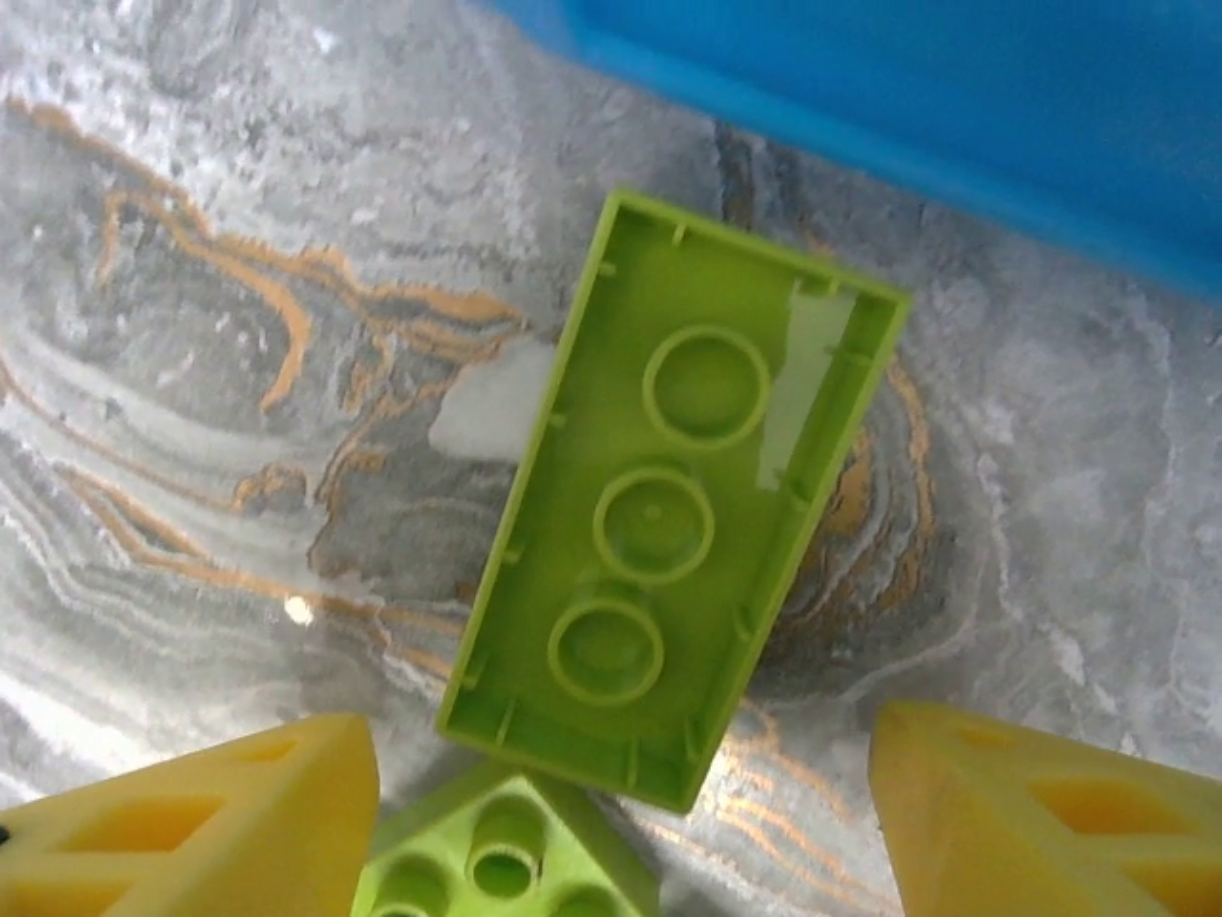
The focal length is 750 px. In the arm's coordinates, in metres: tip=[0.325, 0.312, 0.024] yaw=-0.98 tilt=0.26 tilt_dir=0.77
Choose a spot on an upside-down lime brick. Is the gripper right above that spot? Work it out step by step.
Upside-down lime brick: pixel (680, 574)
Spot straight below the gripper: (622, 741)
Error right in the image ≈ 0.008 m
Error up in the image ≈ 0.024 m
Image right, in the arm's axes = (cos(yaw), sin(yaw)) = (cos(-0.98), sin(-0.98)) = (0.557, -0.830)
Image up, in the arm's axes = (-sin(yaw), cos(yaw)) = (0.830, 0.557)
Move = error right × image right + error up × image up = 0.008 × (0.557, -0.830) + 0.024 × (0.830, 0.557) = (0.024, 0.007) m
Target = tip + move = (0.325, 0.312) + (0.024, 0.007) = (0.349, 0.319) m
Distance to move = √(0.024² + 0.007²) = 0.025 m
Lined up (within 0.02 m)? 0.025 ≥ 0.02, so no
